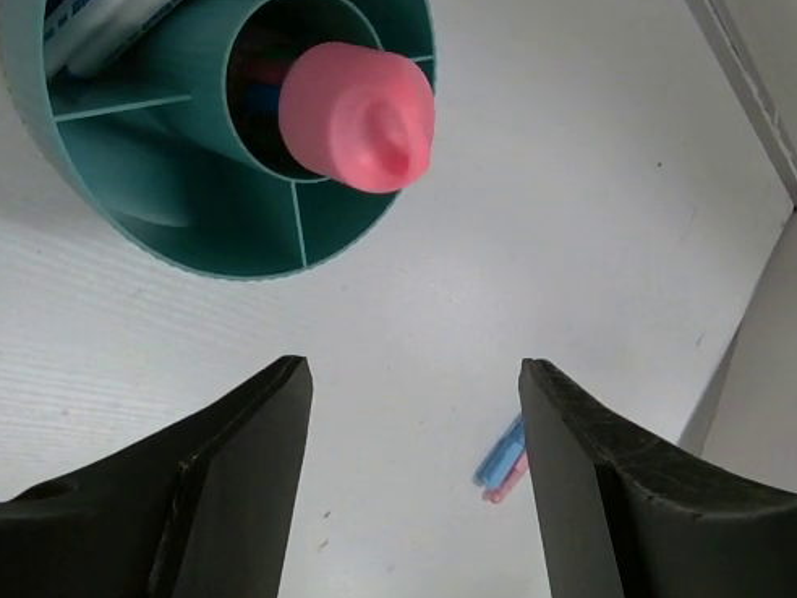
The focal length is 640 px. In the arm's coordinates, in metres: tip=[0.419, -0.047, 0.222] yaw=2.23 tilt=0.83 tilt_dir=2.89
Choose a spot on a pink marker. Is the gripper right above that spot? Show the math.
Pink marker: at (357, 106)
Spot straight below the gripper: (142, 206)
Error right in the image: about 0.023 m
Error up in the image: about 0.053 m
Image right, in the arm's axes = (cos(yaw), sin(yaw)) = (cos(2.23), sin(2.23)) = (-0.612, 0.790)
Image up, in the arm's axes = (-sin(yaw), cos(yaw)) = (-0.790, -0.612)
Move = error right * image right + error up * image up = 0.023 * (-0.612, 0.790) + 0.053 * (-0.790, -0.612) = (-0.056, -0.014) m
New position = tip + move = (0.419, -0.047) + (-0.056, -0.014) = (0.363, -0.061) m
Distance to move = sqrt((-0.056)^2 + (-0.014)^2) = 0.058 m
Lined up (within 0.02 m)? 0.058 >= 0.02, so no
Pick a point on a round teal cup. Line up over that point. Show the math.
Round teal cup: at (144, 138)
Spot straight below the gripper: (142, 206)
Error right in the image: about 0.008 m
Error up in the image: about 0.028 m
Image right, in the arm's axes = (cos(yaw), sin(yaw)) = (cos(2.23), sin(2.23)) = (-0.612, 0.790)
Image up, in the arm's axes = (-sin(yaw), cos(yaw)) = (-0.790, -0.612)
Move = error right * image right + error up * image up = 0.008 * (-0.612, 0.790) + 0.028 * (-0.790, -0.612) = (-0.027, -0.011) m
New position = tip + move = (0.419, -0.047) + (-0.027, -0.011) = (0.392, -0.058) m
Distance to move = sqrt((-0.027)^2 + (-0.011)^2) = 0.029 m
Already lined up (within 0.02 m)? 0.029 >= 0.02, so no
